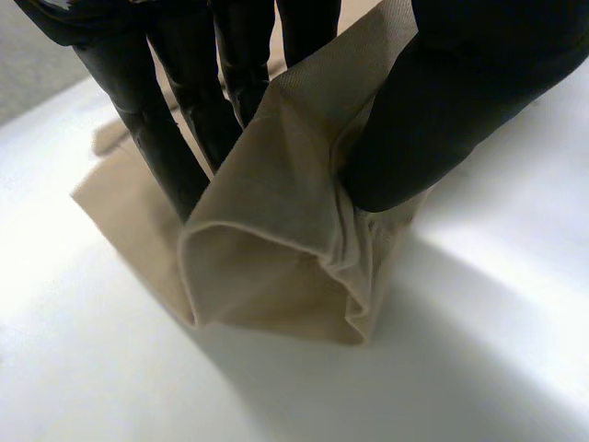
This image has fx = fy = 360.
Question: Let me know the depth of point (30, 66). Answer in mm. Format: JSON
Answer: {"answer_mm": 586}

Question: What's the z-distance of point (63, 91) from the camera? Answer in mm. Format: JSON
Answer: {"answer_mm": 609}

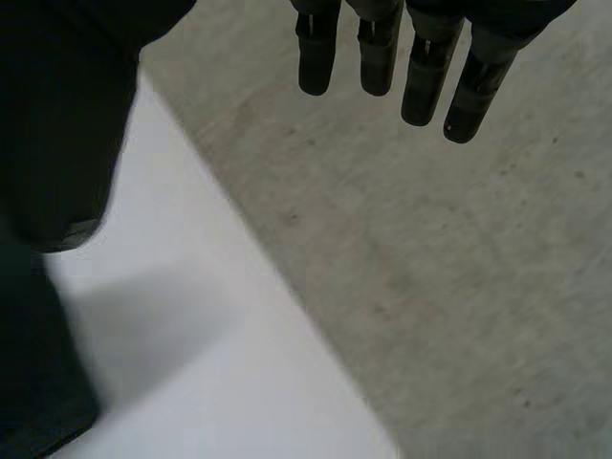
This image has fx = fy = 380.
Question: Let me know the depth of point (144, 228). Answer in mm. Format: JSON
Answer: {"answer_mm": 391}

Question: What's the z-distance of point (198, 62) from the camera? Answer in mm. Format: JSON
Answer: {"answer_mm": 636}

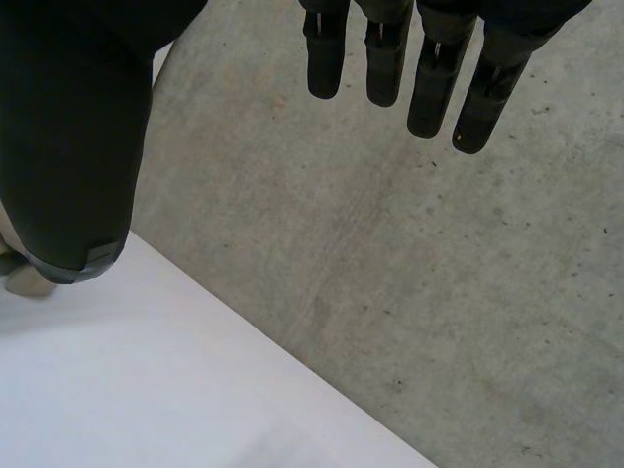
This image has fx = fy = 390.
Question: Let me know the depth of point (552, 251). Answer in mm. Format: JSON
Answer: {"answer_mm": 587}

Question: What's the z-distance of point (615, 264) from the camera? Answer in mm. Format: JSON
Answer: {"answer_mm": 556}

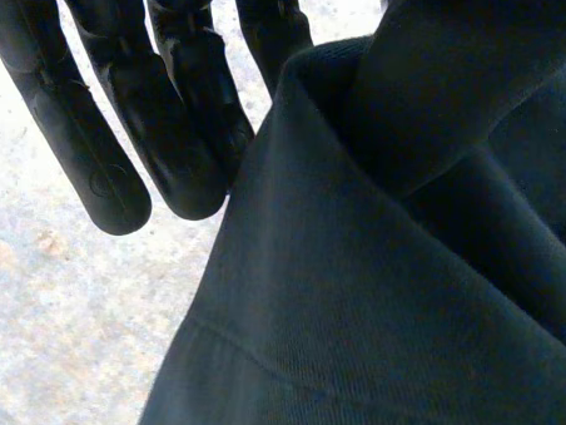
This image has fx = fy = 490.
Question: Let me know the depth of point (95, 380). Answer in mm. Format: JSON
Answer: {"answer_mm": 672}

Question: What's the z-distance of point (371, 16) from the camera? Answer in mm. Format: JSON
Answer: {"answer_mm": 859}

